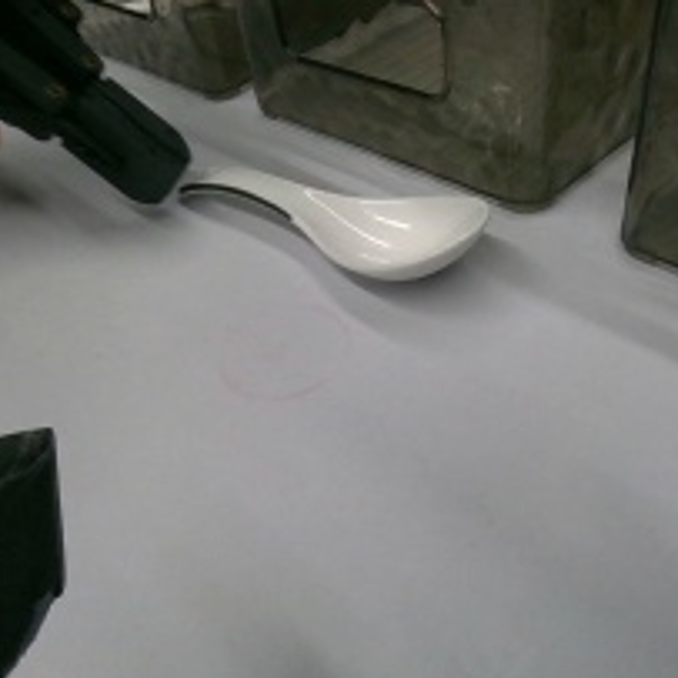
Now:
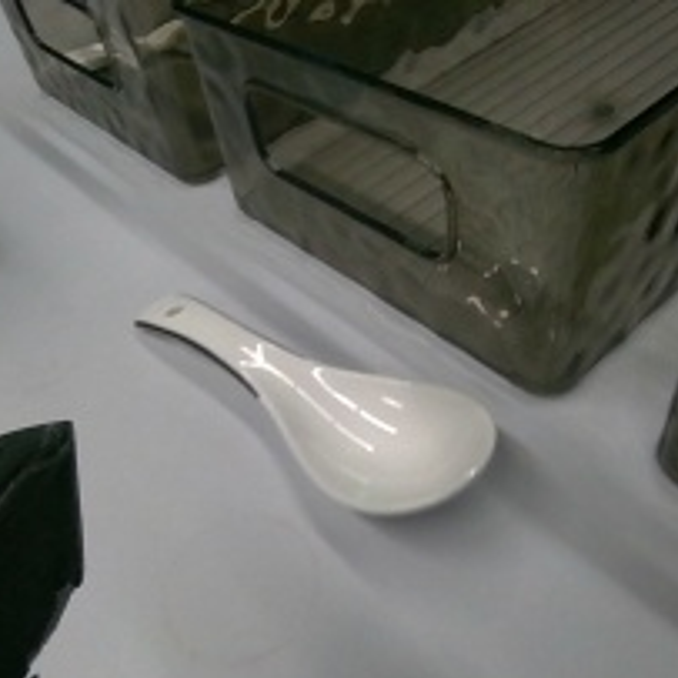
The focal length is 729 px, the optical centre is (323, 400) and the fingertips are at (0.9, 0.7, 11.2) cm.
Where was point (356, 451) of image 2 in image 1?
[375, 247]
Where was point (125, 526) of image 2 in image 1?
[182, 321]
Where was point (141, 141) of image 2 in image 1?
[173, 67]
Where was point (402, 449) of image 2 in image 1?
[413, 242]
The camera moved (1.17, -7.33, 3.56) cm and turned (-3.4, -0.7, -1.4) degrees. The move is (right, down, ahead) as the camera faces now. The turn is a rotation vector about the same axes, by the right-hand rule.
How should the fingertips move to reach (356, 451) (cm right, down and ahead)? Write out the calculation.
In image 1: (375, 247)
Lens distortion: small
With the camera's turn undone = (375, 247) rotated by (3.4, 0.7, 1.4) degrees = (389, 202)
Shift in y = 202 − 451 = -249 px
Pixels from centre = 202 − 400 = -198 px
Depth = (focal length × move down − pixels from centre × move ahead) / shift = (729 × (-7.33) − (-198) × 3.56) / (-249) = (-5343.57 − (-704.88)) / (-249) = -4638.69 / (-249) = 18.6 cm
Right of the camera = (x − centre x) × depth / focal length = (356 − 323) × 18.6 / 729 = 0.8 cm
Down from the camera = (y − centre y) × depth / focal length = (451 − 400) × 18.6 / 729 = 1.3 cm
From the fingertips = (right, down, depth) − fingertips = (0.8, 1.3, 18.6) − (0.9, 0.7, 11.2) = (-0.1, 0.6, 7.4) cm
If I closed now, would that point be between the fingertips? no
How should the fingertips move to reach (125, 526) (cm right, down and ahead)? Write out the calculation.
In image 1: (182, 321)
Lens distortion: small
With the camera's turn undone = (182, 321) rotated by (3.4, 0.7, 1.4) degrees = (193, 274)
Shift in y = 274 − 526 = -252 px
Pixels from centre = 274 − 400 = -126 px
Depth = (focal length × move down − pixels from centre × move ahead) / shift = (729 × (-7.33) − (-126) × 3.56) / (-252) = (-5343.57 − (-448.56)) / (-252) = -4895.01 / (-252) = 19.4 cm
Right of the camera = (x − centre x) × depth / focal length = (125 − 323) × 19.4 / 729 = -5.3 cm
Down from the camera = (y − centre y) × depth / focal length = (526 − 400) × 19.4 / 729 = 3.4 cm
From the fingertips = (right, down, depth) − fingertips = (-5.3, 3.4, 19.4) − (0.9, 0.7, 11.2) = (-6.2, 2.7, 8.2) cm
If I closed now, would that point be between the fingertips? no
